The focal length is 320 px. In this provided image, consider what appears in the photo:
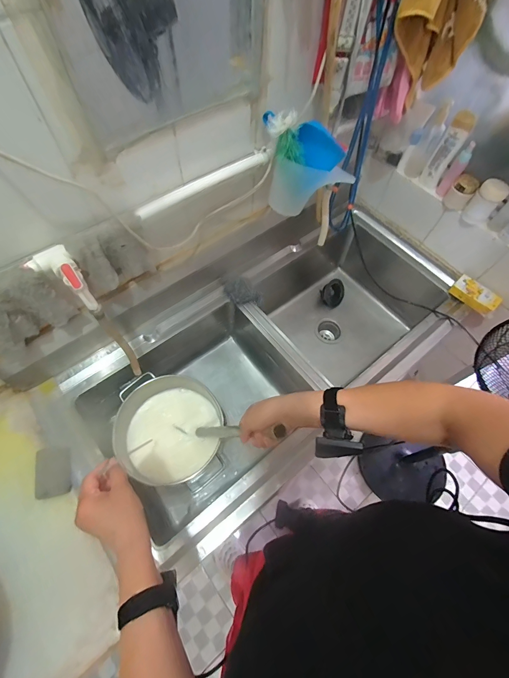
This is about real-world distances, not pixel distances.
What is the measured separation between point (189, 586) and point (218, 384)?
2.745ft

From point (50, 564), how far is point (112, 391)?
1.290 feet

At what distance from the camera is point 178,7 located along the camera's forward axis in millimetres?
1608

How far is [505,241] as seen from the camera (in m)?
0.850

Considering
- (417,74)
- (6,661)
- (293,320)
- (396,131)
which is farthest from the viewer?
(293,320)

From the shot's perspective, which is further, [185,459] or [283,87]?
[185,459]

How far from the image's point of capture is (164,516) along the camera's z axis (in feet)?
2.555

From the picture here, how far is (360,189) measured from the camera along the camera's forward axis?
112.0cm

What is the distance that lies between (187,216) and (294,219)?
14.99 inches

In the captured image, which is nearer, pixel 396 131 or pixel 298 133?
pixel 298 133

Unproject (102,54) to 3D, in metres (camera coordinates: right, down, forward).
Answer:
(-0.579, -1.081, 1.205)

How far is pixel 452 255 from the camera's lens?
986 mm

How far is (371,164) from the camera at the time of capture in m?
1.047

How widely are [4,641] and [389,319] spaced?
51.12 inches

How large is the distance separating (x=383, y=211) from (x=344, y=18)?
1.977 ft

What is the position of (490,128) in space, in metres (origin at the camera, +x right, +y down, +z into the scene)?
(0.574, -0.511, 0.772)

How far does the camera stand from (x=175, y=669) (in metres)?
0.345

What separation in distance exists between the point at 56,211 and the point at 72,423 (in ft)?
1.651

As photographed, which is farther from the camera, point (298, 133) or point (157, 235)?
point (157, 235)

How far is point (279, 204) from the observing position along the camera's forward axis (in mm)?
776

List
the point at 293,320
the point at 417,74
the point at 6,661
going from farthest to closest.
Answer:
the point at 293,320
the point at 417,74
the point at 6,661

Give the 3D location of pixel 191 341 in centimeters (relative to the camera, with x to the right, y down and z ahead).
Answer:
(-21.4, 0.9, 108.0)

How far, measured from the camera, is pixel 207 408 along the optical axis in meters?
0.858
